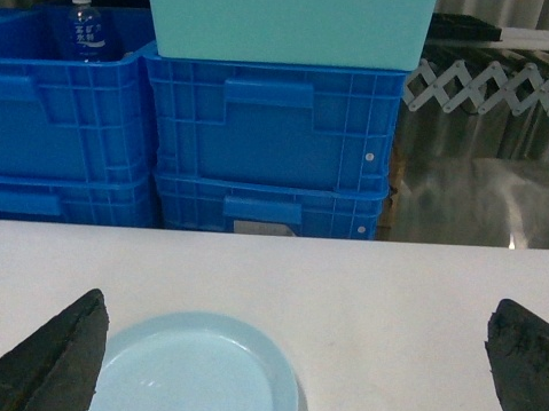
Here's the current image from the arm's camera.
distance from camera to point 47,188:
59.0 centimeters.
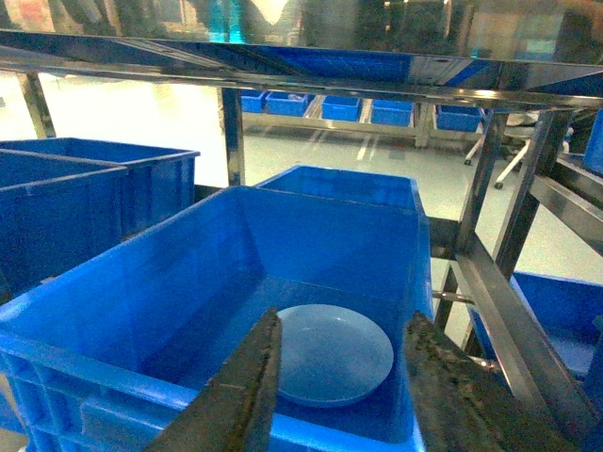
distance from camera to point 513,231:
83.6 centimeters.
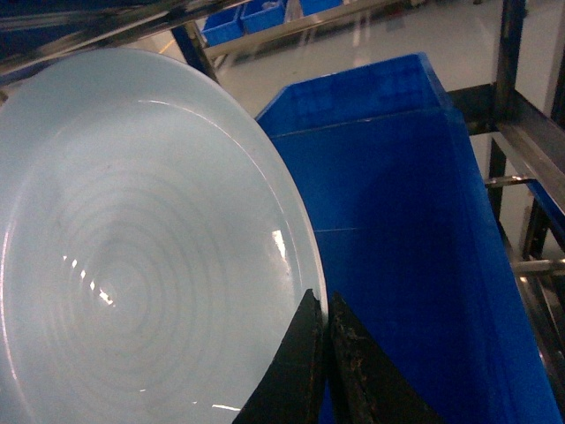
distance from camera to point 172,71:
11.0 centimeters.
